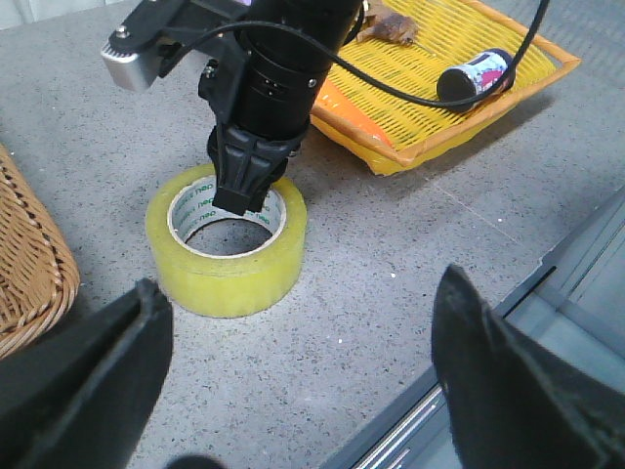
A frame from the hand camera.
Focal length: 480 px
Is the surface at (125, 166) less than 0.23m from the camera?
No
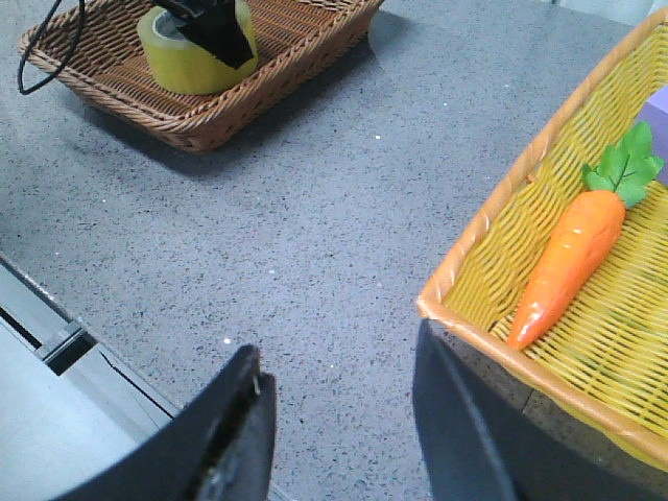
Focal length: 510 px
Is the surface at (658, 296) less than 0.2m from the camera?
No
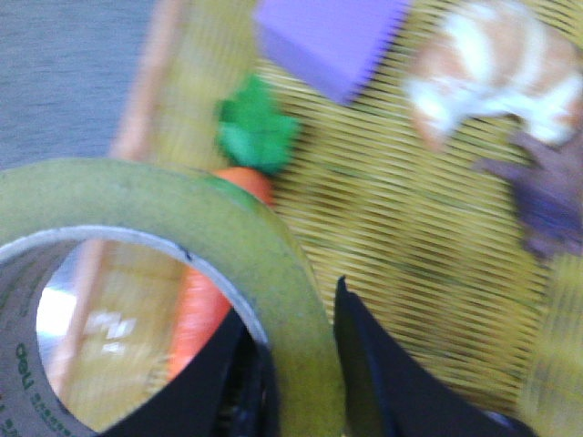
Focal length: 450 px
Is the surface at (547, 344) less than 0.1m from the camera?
No
